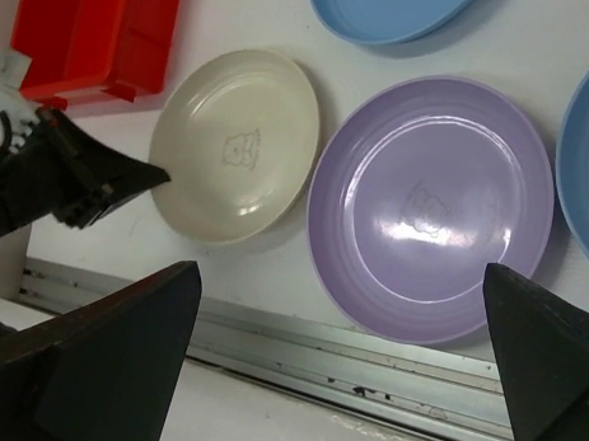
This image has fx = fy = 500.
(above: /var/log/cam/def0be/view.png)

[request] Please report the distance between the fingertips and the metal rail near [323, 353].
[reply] roughly 293 millimeters
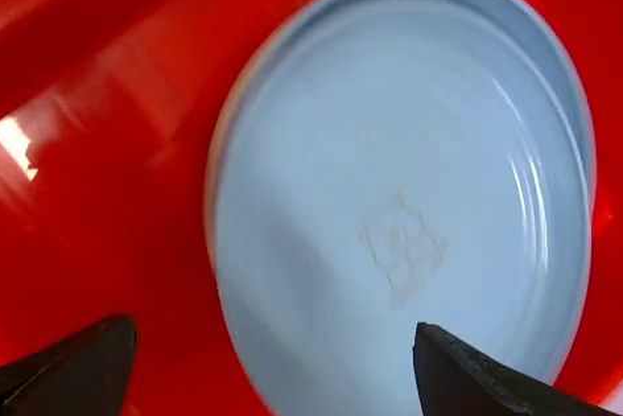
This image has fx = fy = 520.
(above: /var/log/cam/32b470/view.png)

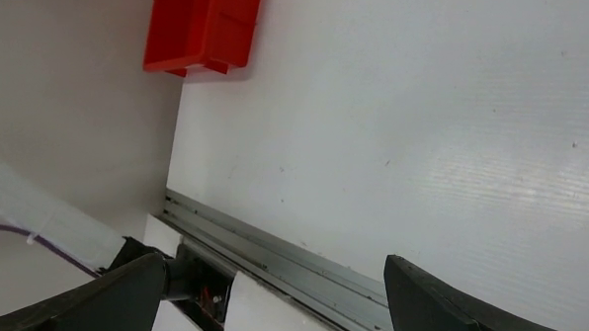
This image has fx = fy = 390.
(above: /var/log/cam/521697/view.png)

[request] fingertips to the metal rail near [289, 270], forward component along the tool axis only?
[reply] Still 167 millimeters.
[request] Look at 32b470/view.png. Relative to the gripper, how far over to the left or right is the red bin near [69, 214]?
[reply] 88 millimeters left to line up with the red bin near [69, 214].
